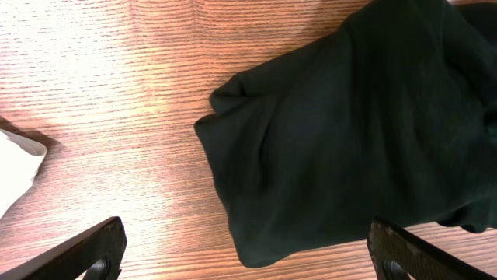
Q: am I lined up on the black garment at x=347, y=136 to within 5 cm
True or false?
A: False.
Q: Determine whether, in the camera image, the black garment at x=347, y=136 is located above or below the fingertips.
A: Above.
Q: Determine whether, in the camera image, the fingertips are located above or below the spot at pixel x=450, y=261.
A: Above.
